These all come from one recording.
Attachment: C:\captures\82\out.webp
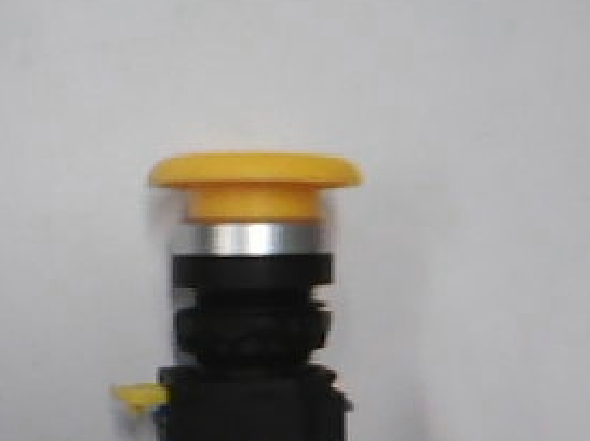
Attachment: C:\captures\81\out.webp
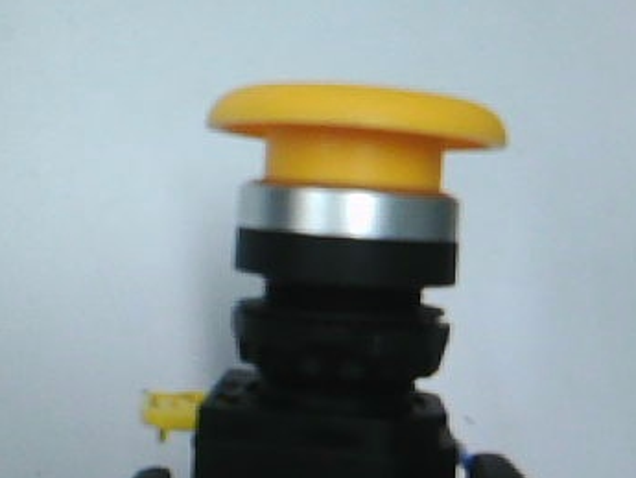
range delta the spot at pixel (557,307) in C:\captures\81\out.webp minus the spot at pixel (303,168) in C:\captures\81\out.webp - 111 mm
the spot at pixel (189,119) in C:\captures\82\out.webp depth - 211 mm
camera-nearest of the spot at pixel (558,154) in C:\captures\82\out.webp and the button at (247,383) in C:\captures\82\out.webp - the button at (247,383) in C:\captures\82\out.webp
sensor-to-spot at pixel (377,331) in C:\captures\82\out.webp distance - 216 mm
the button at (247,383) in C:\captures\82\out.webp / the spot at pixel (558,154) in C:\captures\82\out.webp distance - 90 mm
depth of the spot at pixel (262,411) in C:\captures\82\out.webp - 179 mm
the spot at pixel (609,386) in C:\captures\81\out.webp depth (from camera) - 218 mm
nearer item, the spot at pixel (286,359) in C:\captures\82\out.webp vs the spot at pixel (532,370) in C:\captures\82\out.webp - the spot at pixel (286,359) in C:\captures\82\out.webp
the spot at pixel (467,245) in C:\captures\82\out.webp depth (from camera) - 221 mm
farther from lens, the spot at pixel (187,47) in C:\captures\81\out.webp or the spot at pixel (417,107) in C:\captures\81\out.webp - the spot at pixel (187,47) in C:\captures\81\out.webp
